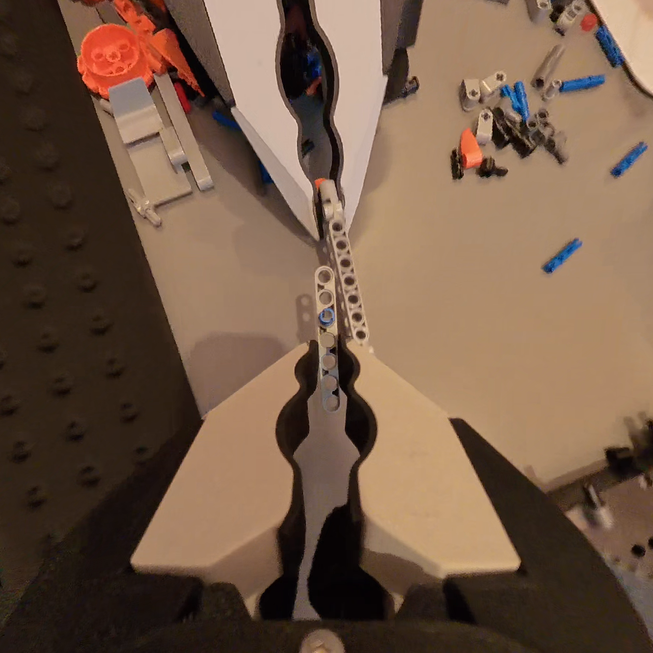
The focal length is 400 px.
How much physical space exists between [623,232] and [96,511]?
0.268 metres

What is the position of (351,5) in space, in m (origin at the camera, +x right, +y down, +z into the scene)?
(0.010, -0.113, 0.163)

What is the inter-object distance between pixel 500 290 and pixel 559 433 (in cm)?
7.9

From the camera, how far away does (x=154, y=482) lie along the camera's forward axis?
7.3 cm

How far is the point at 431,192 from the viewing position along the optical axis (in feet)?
0.746

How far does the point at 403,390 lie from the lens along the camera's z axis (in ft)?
0.338

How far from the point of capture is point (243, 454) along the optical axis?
0.265 ft

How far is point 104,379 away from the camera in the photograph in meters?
0.177

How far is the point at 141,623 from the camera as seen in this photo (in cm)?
5.0

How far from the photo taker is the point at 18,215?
0.198 m

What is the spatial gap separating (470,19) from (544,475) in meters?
0.258

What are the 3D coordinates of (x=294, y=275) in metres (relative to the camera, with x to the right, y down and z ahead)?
(-0.016, -0.023, 0.213)

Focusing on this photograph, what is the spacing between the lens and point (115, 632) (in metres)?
0.049

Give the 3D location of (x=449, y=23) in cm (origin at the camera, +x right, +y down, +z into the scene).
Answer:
(7.2, -16.9, 25.6)

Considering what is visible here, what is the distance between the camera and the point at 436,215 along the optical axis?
0.734ft

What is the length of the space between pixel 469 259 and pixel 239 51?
5.44 inches

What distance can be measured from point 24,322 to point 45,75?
0.128 metres
